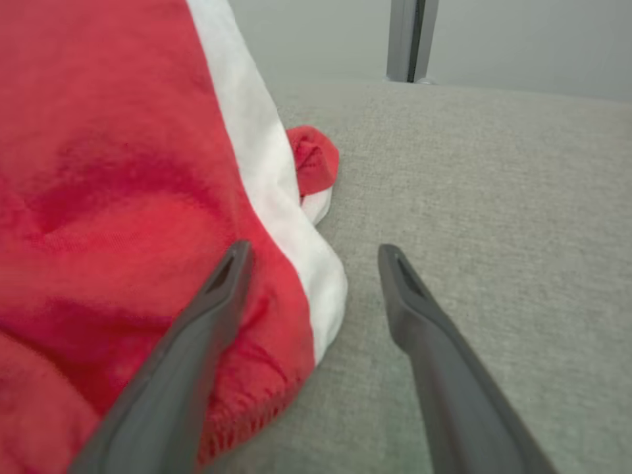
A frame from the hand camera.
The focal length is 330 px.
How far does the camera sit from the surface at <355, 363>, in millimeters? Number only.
105

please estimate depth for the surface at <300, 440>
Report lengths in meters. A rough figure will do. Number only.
0.09

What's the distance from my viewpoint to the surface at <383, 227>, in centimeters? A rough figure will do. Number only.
14

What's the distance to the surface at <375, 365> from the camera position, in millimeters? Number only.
104

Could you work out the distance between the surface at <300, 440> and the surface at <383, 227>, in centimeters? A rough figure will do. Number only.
9

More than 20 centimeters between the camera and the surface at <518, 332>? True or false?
False

